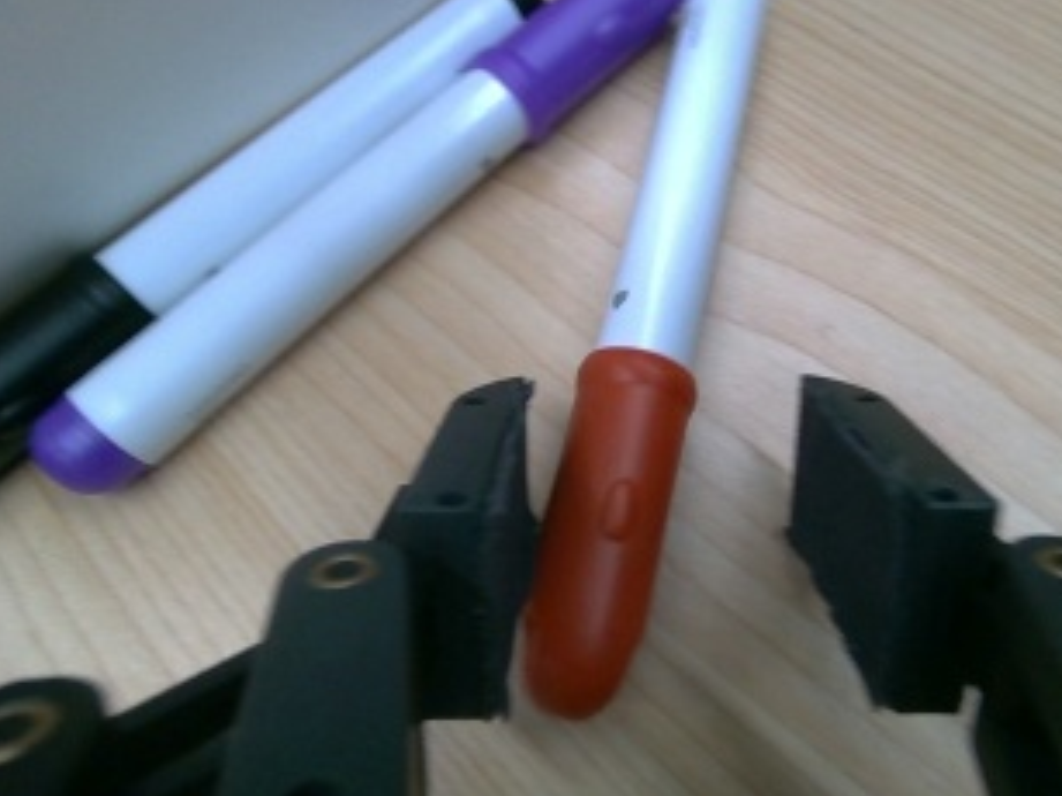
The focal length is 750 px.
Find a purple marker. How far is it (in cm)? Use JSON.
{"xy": [140, 403], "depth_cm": 10.5}
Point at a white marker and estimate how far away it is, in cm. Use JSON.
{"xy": [634, 378], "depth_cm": 10.4}
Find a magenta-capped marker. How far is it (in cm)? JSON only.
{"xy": [603, 19], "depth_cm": 13.1}
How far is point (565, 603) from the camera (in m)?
0.084
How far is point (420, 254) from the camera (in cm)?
13.0
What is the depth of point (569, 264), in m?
0.128
